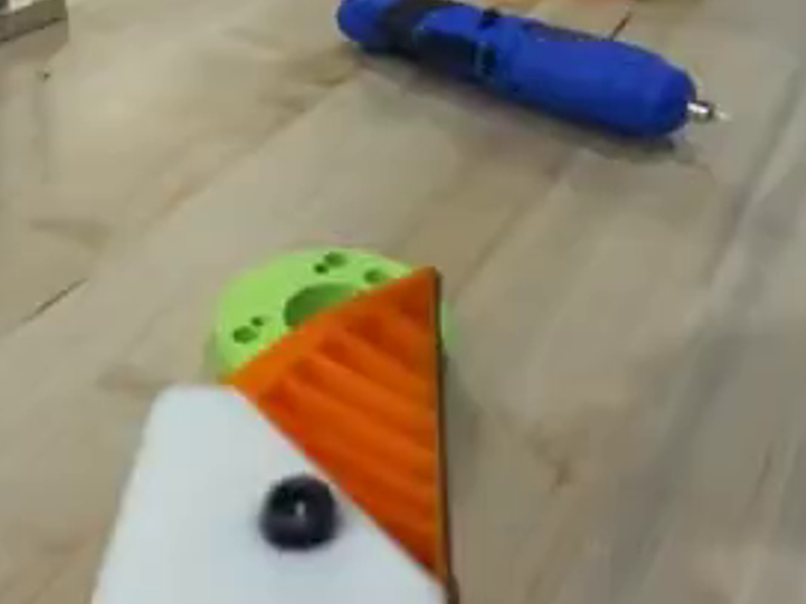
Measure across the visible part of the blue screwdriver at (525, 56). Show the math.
True size ~ 4.7 cm
Endpoints: (513, 104), (536, 18)
Size in the image = sqrt((536 - 513)**2 + (104 - 18)**2) = 89 px
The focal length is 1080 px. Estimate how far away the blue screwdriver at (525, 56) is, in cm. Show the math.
Depth = focal length * true size / size in the image = 1080 * 4.7 / 89 = 57.0 cm
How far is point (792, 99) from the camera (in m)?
0.631
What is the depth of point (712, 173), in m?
0.555
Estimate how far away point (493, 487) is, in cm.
37.3
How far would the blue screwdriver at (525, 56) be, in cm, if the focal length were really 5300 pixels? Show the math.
Depth = focal length * true size / size in the image = 5300 * 4.7 / 89 = 279.9 cm
